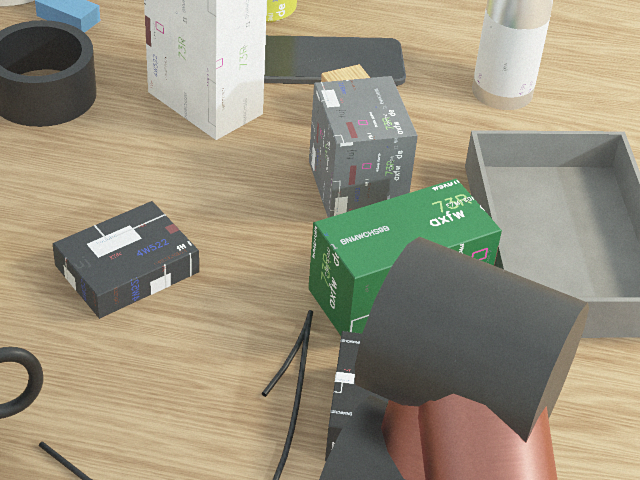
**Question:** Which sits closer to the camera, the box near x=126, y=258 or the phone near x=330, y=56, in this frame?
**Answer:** The box

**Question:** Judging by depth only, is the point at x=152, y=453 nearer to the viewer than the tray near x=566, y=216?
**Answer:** Yes

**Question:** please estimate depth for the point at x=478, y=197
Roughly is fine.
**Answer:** 1053 mm

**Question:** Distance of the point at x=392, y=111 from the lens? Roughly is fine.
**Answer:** 1020 mm

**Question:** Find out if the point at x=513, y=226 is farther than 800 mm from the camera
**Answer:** Yes

